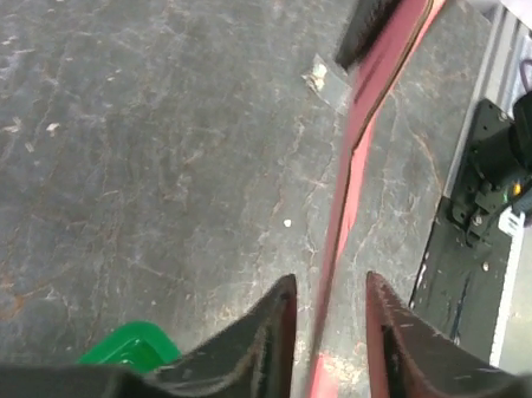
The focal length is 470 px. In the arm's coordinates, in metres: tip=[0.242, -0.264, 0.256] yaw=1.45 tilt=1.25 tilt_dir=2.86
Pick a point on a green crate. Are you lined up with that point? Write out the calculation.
Green crate: at (137, 345)
Going straight down, the gripper lands at: (191, 347)
Offset right in the image ≈ -0.043 m
Offset up in the image ≈ -0.005 m
Image right, in the arm's axes = (cos(yaw), sin(yaw)) = (cos(1.45), sin(1.45)) = (0.121, 0.993)
Image up, in the arm's axes = (-sin(yaw), cos(yaw)) = (-0.993, 0.121)
Move = offset right · image right + offset up · image up = -0.043 · (0.121, 0.993) + (-0.005) · (-0.993, 0.121) = (0.000, -0.043) m
New position = tip + move = (0.242, -0.264) + (0.000, -0.043) = (0.242, -0.307) m
Length of the move = √(0.000² + (-0.043)²) = 0.043 m
Lined up (within 0.02 m)? 0.043 ≥ 0.02, so no
